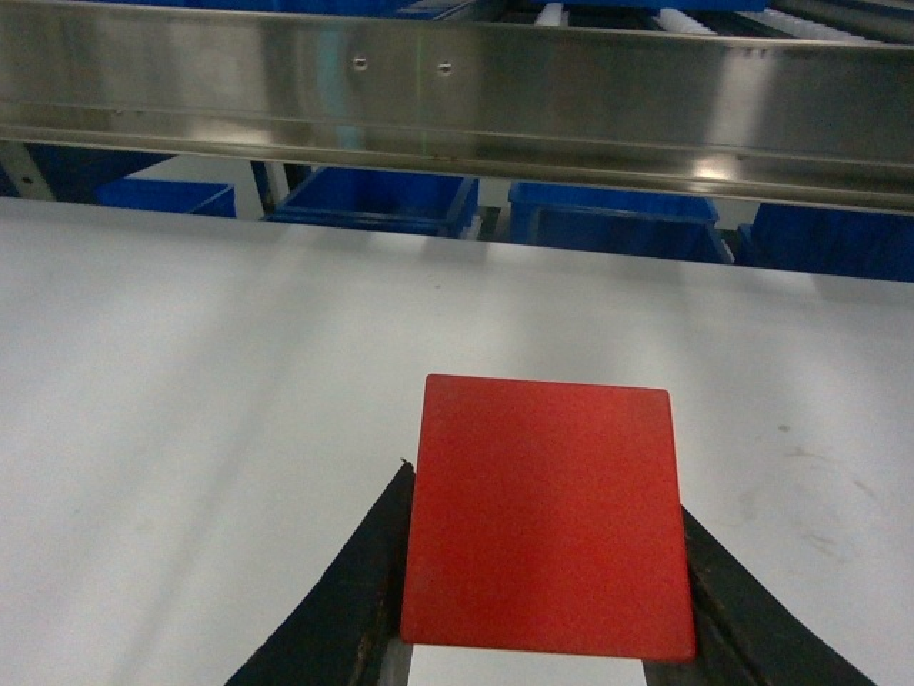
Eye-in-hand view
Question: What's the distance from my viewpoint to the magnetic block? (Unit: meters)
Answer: Roughly 0.074m

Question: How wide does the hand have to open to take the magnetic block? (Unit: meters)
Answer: Roughly 0.035m

